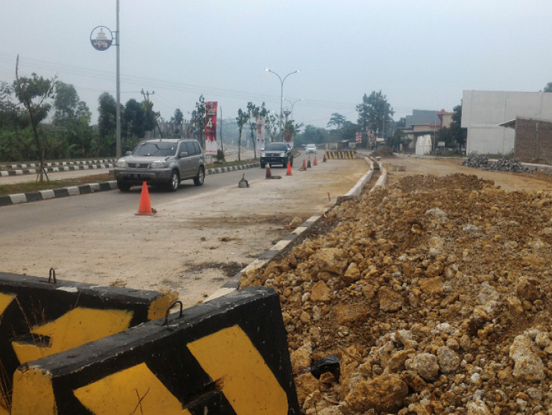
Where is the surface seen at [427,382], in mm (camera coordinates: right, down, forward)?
(774, 890, 2889)

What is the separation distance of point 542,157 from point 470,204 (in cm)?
2375

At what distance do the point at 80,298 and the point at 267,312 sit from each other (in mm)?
1000

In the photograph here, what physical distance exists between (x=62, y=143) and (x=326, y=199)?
24069 millimetres

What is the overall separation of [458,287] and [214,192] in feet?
41.7

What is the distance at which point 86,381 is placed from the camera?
1.87 m

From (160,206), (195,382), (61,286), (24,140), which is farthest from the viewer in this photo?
(24,140)

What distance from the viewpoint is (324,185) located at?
1855cm

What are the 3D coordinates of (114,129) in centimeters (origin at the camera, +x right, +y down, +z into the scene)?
(-1154, -556, 4096)

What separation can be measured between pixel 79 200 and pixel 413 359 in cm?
1234

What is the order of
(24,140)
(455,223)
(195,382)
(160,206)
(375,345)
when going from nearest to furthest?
(195,382), (375,345), (455,223), (160,206), (24,140)

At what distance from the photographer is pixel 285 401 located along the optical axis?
2605 mm

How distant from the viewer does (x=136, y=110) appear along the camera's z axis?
43411 millimetres

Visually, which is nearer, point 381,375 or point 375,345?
point 381,375

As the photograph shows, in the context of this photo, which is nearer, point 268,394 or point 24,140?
point 268,394

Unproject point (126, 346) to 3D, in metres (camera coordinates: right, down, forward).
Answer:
(-0.52, 0.49, 2.00)

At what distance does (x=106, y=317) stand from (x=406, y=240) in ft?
10.8

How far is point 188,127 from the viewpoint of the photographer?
59.6 m

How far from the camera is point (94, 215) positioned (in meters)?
10.8

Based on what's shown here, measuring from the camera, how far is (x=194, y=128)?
62537 millimetres

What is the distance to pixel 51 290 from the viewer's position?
9.70ft

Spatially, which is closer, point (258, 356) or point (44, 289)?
point (258, 356)

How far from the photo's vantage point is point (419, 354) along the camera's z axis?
2.92 metres
